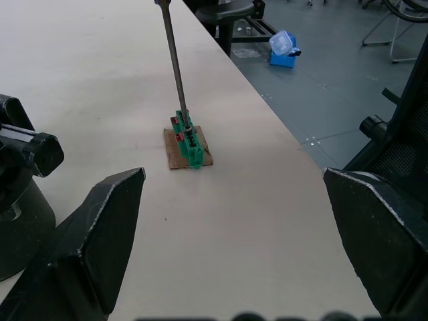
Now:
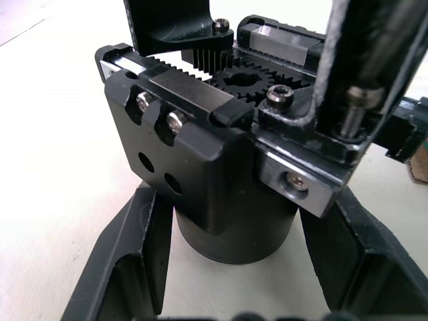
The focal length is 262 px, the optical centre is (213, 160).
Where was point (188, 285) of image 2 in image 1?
out of view
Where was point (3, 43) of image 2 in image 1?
out of view
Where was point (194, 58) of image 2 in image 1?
out of view
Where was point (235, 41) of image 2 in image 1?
out of view
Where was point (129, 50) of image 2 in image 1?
out of view
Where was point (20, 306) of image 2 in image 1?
out of view
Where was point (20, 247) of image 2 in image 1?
out of view
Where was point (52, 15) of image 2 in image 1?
out of view
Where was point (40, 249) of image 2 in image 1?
out of view
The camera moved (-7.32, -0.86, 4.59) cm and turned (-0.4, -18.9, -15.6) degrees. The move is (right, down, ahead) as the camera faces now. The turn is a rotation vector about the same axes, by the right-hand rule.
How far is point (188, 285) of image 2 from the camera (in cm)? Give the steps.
Match in image 1: out of view, so can't triangulate
Estimated depth ≈ 8.9 cm
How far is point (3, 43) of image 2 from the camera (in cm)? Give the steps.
Match in image 1: out of view, so can't triangulate
Estimated depth ≈ 23.7 cm
